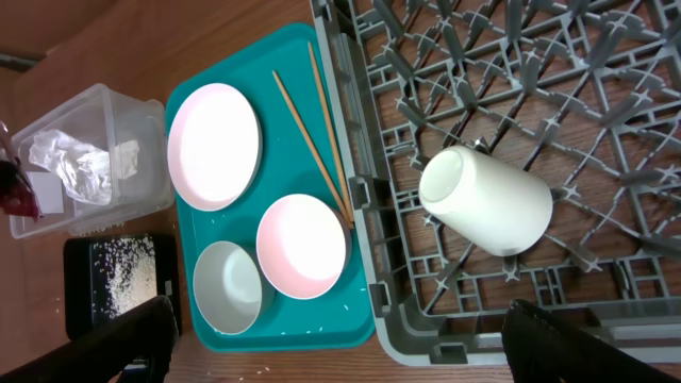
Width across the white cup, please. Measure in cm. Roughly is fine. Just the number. 7
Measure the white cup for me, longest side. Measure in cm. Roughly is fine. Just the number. 10
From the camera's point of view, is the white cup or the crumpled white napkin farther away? crumpled white napkin
